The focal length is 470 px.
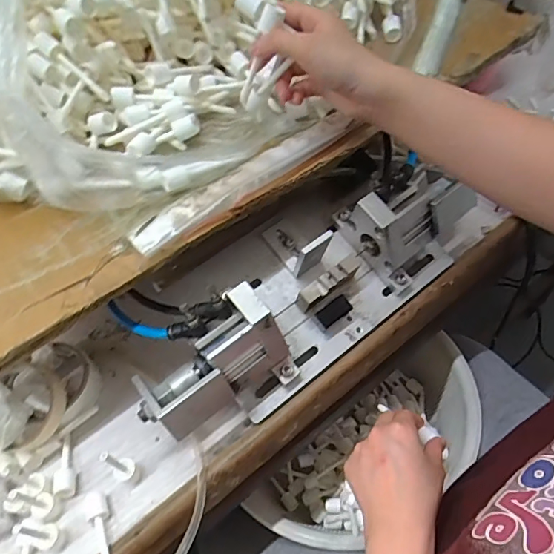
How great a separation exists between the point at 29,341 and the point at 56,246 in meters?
0.089

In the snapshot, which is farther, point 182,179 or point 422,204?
point 422,204

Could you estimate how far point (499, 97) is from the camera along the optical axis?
713 millimetres

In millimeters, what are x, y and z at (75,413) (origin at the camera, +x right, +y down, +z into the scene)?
(-198, 135, 456)

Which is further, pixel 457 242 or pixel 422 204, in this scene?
pixel 457 242

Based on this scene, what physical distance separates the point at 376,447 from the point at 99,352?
308 millimetres

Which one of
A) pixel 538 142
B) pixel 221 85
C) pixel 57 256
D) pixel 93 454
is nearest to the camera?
pixel 538 142

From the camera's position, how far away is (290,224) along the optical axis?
0.515 meters

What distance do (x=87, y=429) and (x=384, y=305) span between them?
1.079 feet

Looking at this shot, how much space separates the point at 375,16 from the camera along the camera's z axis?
0.593 m

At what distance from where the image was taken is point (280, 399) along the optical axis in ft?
1.447

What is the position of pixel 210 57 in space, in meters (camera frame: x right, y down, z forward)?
(-0.072, -0.239, 0.530)

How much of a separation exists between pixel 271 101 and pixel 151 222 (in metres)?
0.207

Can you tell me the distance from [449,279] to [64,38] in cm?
45.3

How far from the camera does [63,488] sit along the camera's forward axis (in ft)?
1.343

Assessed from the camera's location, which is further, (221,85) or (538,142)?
(221,85)

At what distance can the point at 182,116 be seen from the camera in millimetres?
468

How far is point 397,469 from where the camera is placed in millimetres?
354

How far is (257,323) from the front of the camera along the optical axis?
1.301 feet

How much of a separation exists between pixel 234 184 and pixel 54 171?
15.7cm

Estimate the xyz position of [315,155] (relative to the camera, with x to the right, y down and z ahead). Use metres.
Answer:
(0.037, -0.113, 0.446)

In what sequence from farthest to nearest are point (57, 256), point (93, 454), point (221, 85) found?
point (221, 85) > point (93, 454) > point (57, 256)

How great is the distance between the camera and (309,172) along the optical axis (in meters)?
0.445
